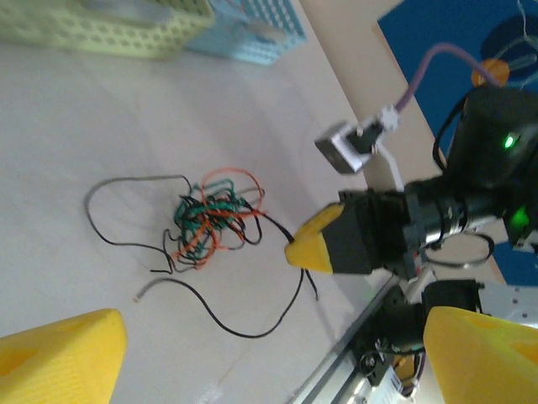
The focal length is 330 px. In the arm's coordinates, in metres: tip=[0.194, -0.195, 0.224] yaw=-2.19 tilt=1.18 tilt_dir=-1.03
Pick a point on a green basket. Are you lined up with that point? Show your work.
Green basket: at (62, 24)
Spot straight below the gripper: (62, 374)
Gap right in the picture ~ -0.090 m
Gap up in the picture ~ 0.256 m
Picture right, in the arm's axes = (cos(yaw), sin(yaw)) = (cos(-2.19), sin(-2.19)) = (-0.580, -0.814)
Picture up, in the arm's axes = (-sin(yaw), cos(yaw)) = (0.814, -0.580)
Move = gap right * picture right + gap up * picture up = -0.090 * (-0.580, -0.814) + 0.256 * (0.814, -0.580) = (0.261, -0.075) m
Goal = tip + move = (0.194, -0.195) + (0.261, -0.075) = (0.455, -0.270) m
Length of the move = sqrt(0.261**2 + (-0.075)**2) = 0.272 m
Lined up (within 0.02 m)? 0.272 >= 0.02, so no
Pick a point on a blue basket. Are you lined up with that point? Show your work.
Blue basket: at (255, 31)
Spot straight below the gripper: (62, 374)
Gap right in the picture ~ 0.088 m
Gap up in the picture ~ 0.403 m
Picture right, in the arm's axes = (cos(yaw), sin(yaw)) = (cos(-2.19), sin(-2.19)) = (-0.580, -0.814)
Picture up, in the arm's axes = (-sin(yaw), cos(yaw)) = (0.814, -0.580)
Move = gap right * picture right + gap up * picture up = 0.088 * (-0.580, -0.814) + 0.403 * (0.814, -0.580) = (0.277, -0.305) m
Goal = tip + move = (0.194, -0.195) + (0.277, -0.305) = (0.471, -0.500) m
Length of the move = sqrt(0.277**2 + (-0.305)**2) = 0.412 m
Lined up (within 0.02 m)? 0.412 >= 0.02, so no
